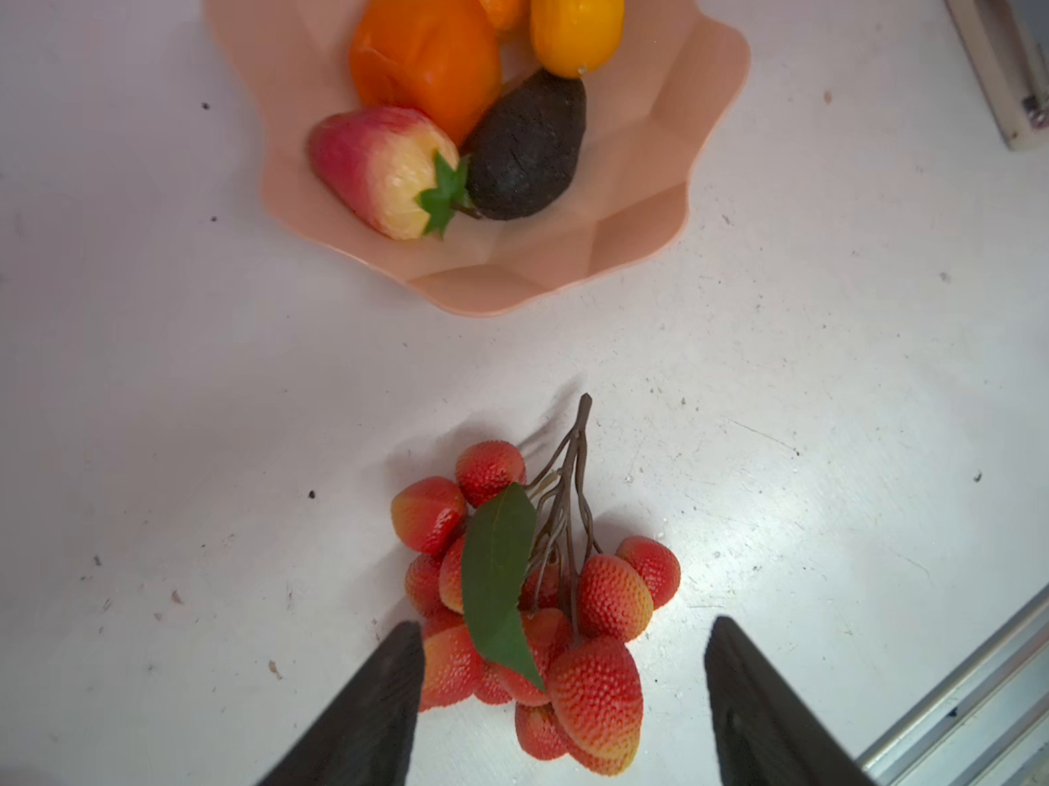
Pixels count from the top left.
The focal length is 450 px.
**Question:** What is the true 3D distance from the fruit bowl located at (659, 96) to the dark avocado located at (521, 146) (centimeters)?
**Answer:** Close to 9.2 centimeters.

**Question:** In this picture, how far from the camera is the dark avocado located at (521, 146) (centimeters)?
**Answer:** 22.6 centimeters or so.

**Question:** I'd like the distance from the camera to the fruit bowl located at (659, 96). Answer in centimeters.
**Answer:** About 25.6 centimeters from the camera.

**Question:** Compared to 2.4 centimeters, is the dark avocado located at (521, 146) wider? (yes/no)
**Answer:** yes

